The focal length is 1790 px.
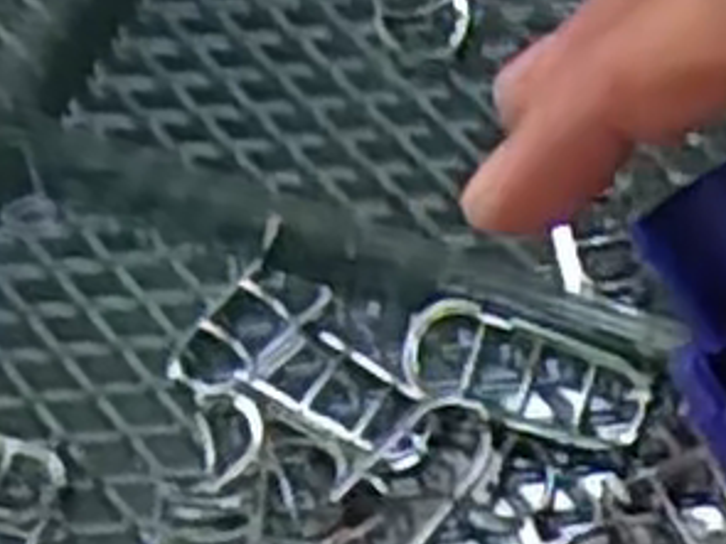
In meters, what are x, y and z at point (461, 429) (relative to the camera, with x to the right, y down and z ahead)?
(0.021, 0.033, 0.378)

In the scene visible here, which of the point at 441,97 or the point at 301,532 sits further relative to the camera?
the point at 441,97

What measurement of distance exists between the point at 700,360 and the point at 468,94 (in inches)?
6.78

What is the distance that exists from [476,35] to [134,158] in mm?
85

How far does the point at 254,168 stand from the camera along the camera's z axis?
418mm

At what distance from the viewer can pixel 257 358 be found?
0.389m

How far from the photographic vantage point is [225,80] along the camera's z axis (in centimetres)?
43.3

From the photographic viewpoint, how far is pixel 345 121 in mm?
424

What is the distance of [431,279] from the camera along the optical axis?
1.290 ft

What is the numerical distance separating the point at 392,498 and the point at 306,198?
79 millimetres

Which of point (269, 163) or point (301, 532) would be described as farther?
point (269, 163)

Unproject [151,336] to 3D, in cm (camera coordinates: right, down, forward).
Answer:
(-4.5, 1.4, 39.6)

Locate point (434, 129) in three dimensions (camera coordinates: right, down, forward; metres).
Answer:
(0.017, -0.033, 0.419)

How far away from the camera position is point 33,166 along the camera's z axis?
1.352 ft

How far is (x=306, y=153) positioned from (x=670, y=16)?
0.176m

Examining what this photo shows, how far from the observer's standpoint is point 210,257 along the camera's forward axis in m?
0.403

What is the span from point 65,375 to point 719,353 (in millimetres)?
174

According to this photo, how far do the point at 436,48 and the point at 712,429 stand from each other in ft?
0.613

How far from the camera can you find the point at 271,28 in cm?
44.0

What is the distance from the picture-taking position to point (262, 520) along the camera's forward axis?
14.54 inches
